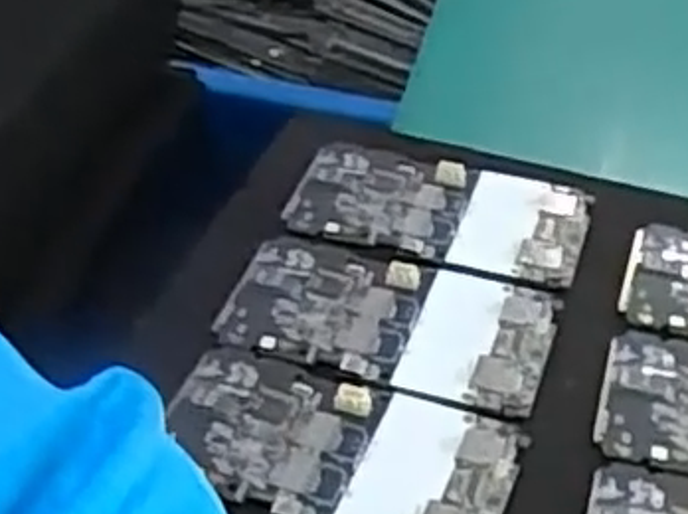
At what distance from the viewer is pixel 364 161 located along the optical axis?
56.2cm

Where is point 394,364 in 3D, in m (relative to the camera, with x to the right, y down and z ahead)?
(0.020, 0.043, 0.469)

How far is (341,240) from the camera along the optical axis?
526mm

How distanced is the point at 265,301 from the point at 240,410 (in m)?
0.06

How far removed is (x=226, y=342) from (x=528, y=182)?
166 millimetres

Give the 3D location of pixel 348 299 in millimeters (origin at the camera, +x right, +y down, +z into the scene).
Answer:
(2, 18, 494)

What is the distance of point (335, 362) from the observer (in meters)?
0.47

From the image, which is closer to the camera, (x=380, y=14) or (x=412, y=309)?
(x=412, y=309)

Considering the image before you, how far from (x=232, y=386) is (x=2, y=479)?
17.8cm

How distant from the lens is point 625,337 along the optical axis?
479mm

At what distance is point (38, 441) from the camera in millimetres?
300

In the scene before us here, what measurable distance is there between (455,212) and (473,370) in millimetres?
95

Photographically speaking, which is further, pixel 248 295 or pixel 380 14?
pixel 380 14

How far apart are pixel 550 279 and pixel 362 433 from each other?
0.382 feet

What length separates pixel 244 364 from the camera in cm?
47.3

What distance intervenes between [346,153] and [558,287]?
12.6cm

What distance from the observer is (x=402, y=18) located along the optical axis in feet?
2.80

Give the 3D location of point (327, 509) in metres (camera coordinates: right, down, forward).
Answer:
(-0.006, 0.089, 0.422)

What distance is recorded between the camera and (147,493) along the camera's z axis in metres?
0.31

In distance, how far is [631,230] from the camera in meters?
0.53
